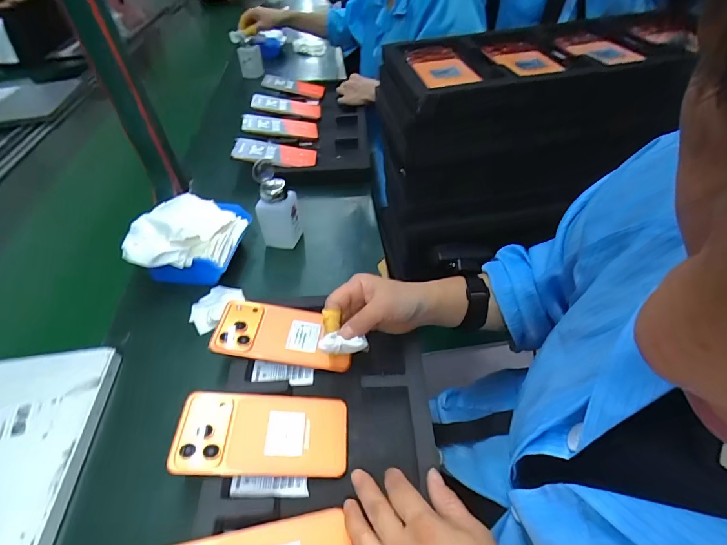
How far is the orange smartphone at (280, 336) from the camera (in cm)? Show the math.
Edges: (210, 336), (351, 358)
Real size across the line of sight ~ 17.2 cm
Size in the image = sqrt((351 - 210)**2 + (358 - 336)**2) = 143 px
Focal length ~ 380 px
Depth = focal length * real size / size in the image = 380 * 17.2 / 143 = 45.7 cm
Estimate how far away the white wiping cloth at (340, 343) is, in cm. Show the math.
Edges: (318, 343), (368, 343)
Real size across the line of sight ~ 5.3 cm
Size in the image = 368 - 318 = 50 px
Depth = focal length * real size / size in the image = 380 * 5.3 / 50 = 40.3 cm
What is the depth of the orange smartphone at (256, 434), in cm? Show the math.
Edges: (174, 434), (347, 440)
Real size across the line of sight ~ 17.1 cm
Size in the image = sqrt((347 - 174)**2 + (440 - 434)**2) = 173 px
Depth = focal length * real size / size in the image = 380 * 17.1 / 173 = 37.6 cm
